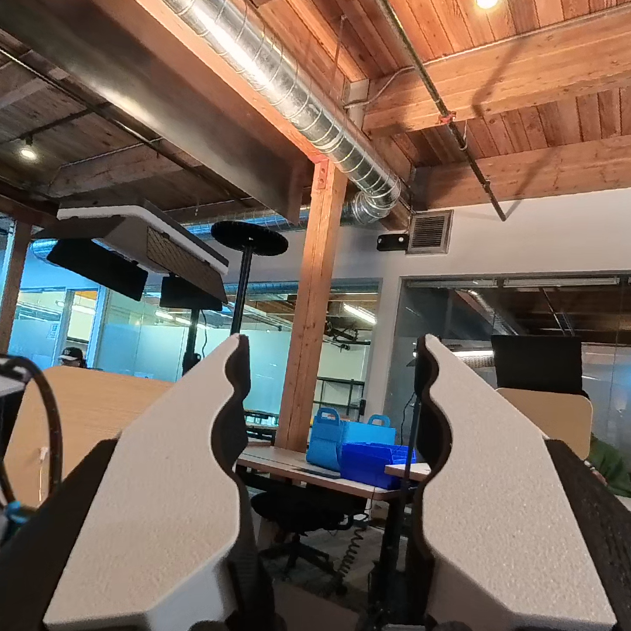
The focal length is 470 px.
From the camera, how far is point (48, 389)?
404 millimetres

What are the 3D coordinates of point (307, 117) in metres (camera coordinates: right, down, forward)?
(-0.031, -1.057, 2.787)

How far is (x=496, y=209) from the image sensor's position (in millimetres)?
3935

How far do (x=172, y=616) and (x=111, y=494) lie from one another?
0.026 metres

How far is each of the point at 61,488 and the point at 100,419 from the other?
0.756 m

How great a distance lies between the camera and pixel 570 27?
9.400 ft

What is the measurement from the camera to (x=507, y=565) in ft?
0.207

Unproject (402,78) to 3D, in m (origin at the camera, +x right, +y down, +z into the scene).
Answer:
(0.610, -1.588, 3.488)

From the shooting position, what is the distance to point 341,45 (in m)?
3.382

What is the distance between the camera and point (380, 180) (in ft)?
11.229

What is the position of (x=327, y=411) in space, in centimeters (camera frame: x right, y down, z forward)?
(7.3, 54.7, 254.3)

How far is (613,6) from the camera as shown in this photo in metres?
2.749

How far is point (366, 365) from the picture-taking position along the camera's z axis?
457.0 centimetres

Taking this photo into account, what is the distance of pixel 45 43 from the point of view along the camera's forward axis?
218.3 cm
